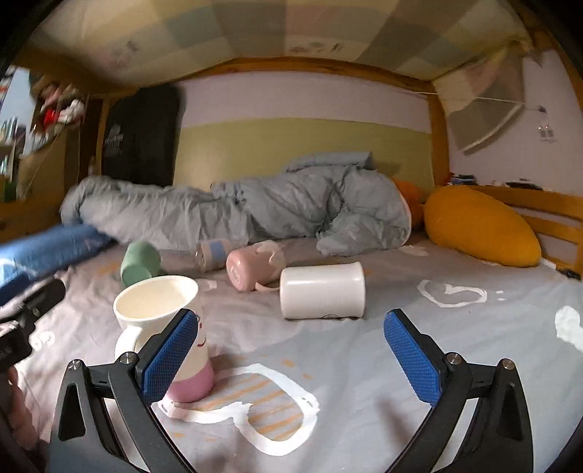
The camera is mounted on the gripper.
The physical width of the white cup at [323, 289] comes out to 2.9 inches.
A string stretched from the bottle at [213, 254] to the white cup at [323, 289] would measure 12.6 inches.
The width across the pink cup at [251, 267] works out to 4.6 inches.
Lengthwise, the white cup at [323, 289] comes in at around 4.4 inches.
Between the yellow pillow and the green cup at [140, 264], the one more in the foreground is the green cup.
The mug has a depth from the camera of 4.9 inches.
